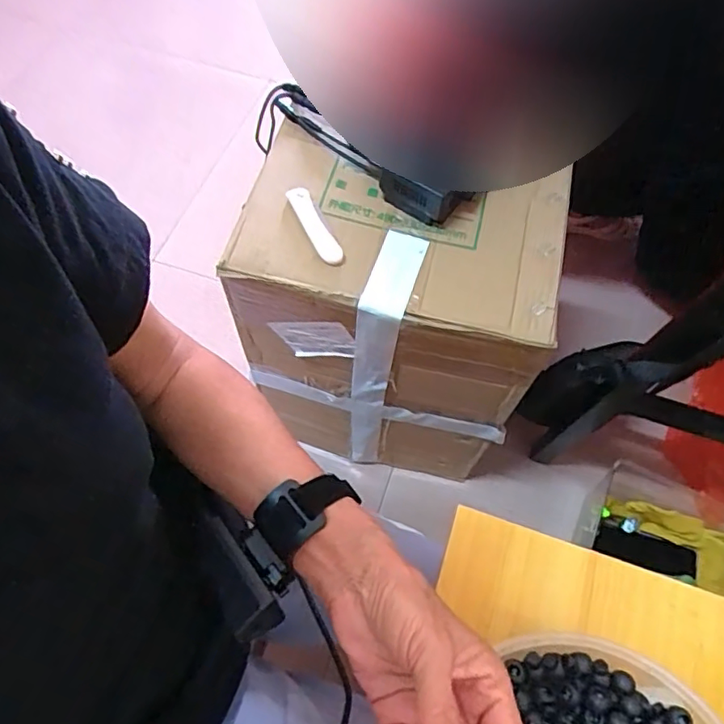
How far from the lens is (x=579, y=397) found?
726 mm

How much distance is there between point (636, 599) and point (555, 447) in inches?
25.21

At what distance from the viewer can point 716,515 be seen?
34.41 inches

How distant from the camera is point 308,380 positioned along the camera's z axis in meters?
0.721

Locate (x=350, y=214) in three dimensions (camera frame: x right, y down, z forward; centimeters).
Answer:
(-1.2, -15.2, 57.1)

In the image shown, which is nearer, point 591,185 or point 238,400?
point 238,400

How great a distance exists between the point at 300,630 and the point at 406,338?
290mm

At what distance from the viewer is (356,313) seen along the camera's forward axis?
537 mm

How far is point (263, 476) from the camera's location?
33.6cm

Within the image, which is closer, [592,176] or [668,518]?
[668,518]

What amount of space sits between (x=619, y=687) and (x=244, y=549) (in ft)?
0.836

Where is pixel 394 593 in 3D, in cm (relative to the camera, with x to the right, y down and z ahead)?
(1.6, 11.6, 27.9)

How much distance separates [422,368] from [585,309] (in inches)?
24.78

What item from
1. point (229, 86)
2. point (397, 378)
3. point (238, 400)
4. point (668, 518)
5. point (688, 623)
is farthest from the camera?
point (229, 86)

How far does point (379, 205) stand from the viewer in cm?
57.9

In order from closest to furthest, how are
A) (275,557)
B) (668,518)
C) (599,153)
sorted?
(275,557), (668,518), (599,153)

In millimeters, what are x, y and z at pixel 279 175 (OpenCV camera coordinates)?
(-87, -197, 586)

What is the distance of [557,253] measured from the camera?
1.842 ft

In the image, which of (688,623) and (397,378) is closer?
(688,623)

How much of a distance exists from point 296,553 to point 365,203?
1.251 ft

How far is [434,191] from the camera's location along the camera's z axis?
538 millimetres

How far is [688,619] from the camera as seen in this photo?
0.400m

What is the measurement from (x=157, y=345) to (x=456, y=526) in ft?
0.845
